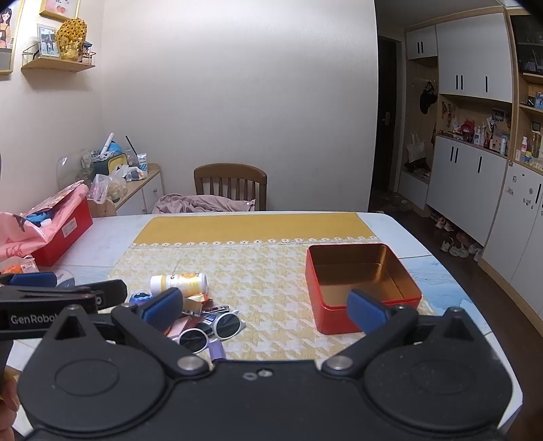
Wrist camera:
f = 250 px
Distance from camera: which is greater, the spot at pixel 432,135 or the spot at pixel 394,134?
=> the spot at pixel 394,134
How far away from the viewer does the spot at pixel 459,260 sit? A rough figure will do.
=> ~6 feet
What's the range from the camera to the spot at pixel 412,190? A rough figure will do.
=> ~9 feet
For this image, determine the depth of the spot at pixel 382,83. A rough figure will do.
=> ~8 feet
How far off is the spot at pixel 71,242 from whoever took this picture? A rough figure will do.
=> ~2 feet
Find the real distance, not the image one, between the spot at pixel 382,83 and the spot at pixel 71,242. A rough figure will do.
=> ~11 feet
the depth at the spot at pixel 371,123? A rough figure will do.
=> ~4 feet
